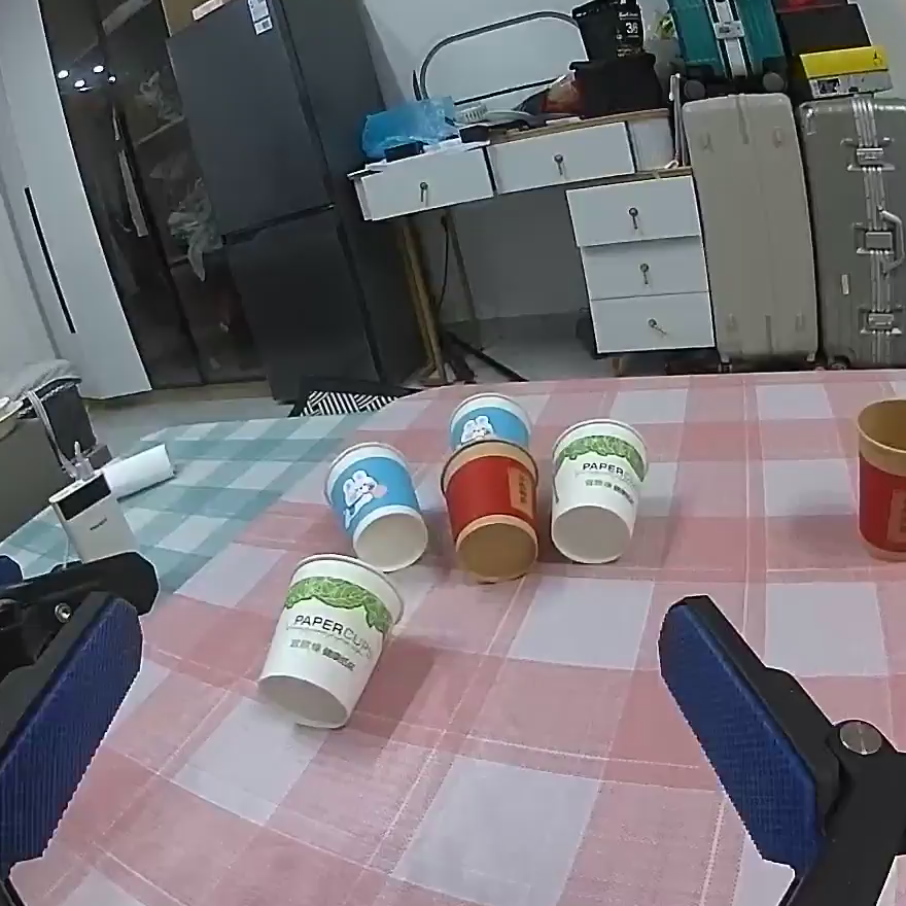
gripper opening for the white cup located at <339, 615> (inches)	2.3
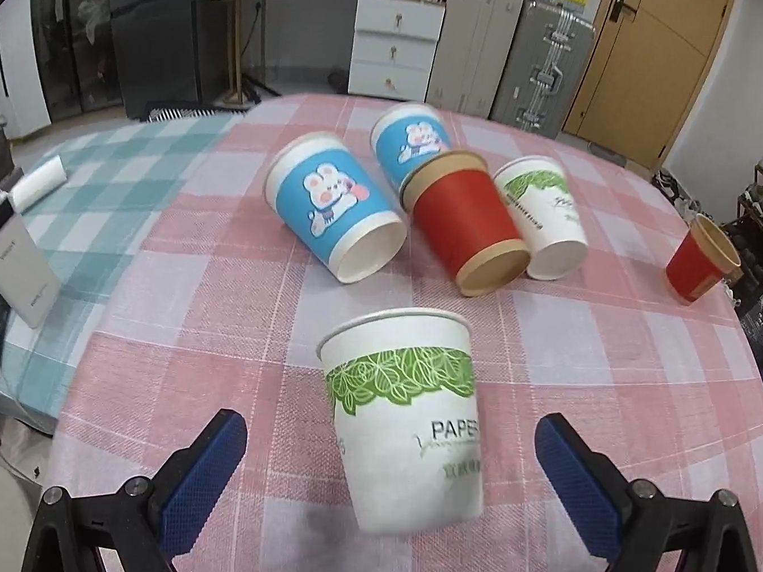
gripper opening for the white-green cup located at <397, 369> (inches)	2.3
